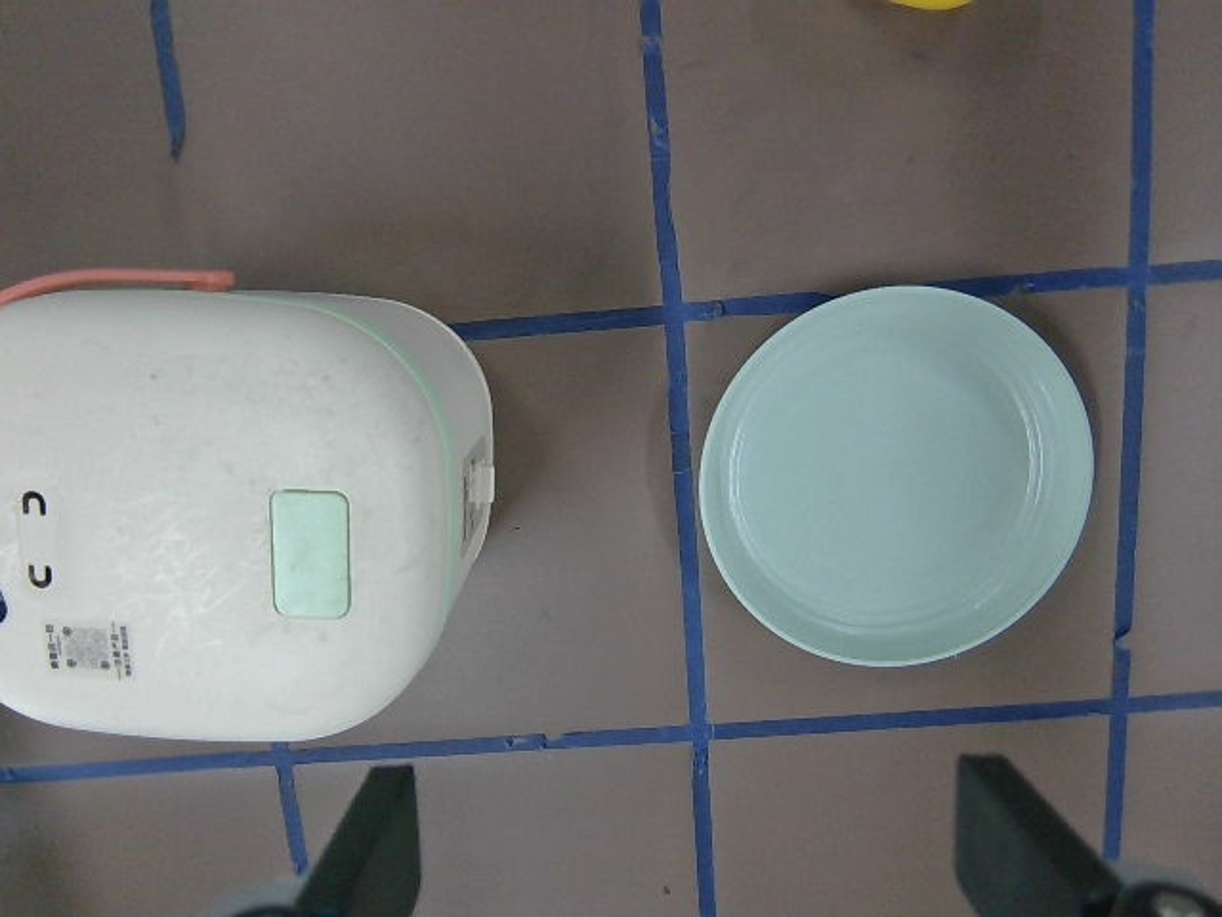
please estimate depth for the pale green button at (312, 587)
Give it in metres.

Somewhere near 0.303 m.

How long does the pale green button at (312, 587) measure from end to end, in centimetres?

Looks like 4.4 cm.

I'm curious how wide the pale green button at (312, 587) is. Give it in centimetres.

It measures about 2.5 cm.

